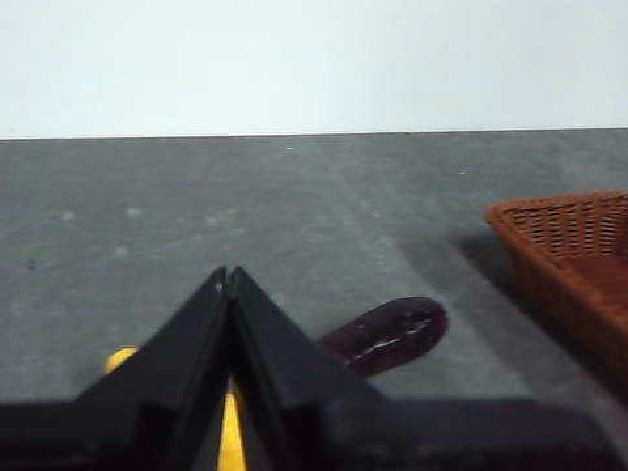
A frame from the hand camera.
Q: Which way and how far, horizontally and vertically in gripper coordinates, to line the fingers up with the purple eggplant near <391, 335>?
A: To center the purple eggplant near <391, 335> on the tool axis, the gripper moves 11.6 centimeters right and 18.8 centimeters down.
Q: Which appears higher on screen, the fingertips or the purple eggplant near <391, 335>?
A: The fingertips are higher in the image.
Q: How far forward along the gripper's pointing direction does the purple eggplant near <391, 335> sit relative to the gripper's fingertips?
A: Ignoring sideways offset, the purple eggplant near <391, 335> is ahead of the fingertips along the gripper's axis by 23.9 centimeters.
